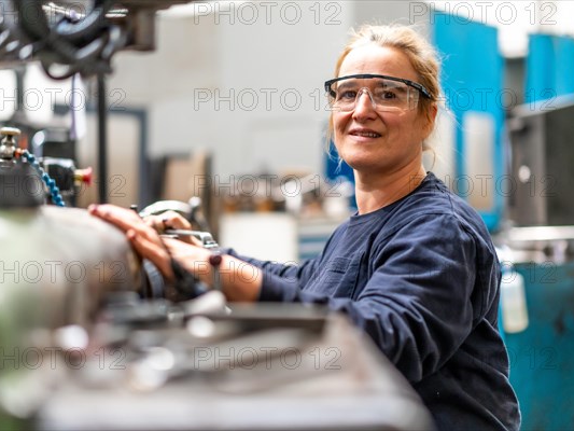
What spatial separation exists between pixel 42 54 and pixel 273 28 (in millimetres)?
6951

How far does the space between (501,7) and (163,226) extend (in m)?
3.96

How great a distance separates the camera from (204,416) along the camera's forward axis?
0.52m

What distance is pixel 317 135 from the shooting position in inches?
307

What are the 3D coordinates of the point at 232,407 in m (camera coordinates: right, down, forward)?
(-0.04, 0.13, 0.53)

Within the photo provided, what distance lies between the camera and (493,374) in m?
1.34

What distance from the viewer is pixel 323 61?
7.55 meters

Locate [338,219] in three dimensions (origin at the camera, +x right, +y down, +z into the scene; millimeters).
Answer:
(358, 26, 5319)

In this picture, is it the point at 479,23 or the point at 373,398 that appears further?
the point at 479,23

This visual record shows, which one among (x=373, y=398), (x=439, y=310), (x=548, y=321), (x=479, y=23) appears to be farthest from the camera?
(x=479, y=23)

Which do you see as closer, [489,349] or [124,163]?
[489,349]

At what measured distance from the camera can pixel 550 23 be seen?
498cm

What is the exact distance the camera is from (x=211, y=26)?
8.23 meters

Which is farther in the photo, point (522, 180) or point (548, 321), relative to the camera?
point (522, 180)

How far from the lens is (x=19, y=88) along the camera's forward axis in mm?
2338

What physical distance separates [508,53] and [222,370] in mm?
6580

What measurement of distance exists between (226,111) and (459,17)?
4252 millimetres

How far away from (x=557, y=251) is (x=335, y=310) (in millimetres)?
3150

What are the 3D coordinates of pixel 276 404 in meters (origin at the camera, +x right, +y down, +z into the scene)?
(-0.01, 0.13, 0.54)

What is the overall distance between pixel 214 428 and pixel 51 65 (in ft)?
2.95

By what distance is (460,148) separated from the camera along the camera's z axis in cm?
494

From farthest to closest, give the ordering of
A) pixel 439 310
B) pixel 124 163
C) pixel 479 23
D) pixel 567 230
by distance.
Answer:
pixel 124 163 → pixel 479 23 → pixel 567 230 → pixel 439 310

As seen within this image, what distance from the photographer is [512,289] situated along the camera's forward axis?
7.65 ft
